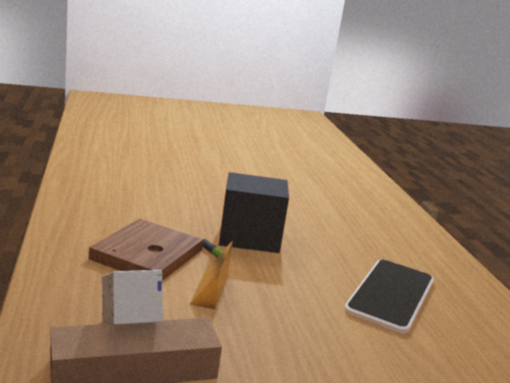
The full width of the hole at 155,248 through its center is 0.7 inches.
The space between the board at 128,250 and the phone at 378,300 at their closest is 7.3 inches.
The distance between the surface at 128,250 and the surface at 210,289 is 4.7 inches.
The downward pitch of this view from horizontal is 21°.
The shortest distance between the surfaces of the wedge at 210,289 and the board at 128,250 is 1.1 inches.
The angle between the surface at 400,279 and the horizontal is 0°.
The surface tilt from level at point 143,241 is 0°.
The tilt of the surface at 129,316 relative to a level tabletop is 58°.
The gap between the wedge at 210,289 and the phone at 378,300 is 5.2 inches.
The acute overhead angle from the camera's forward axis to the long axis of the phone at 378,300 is 23°.
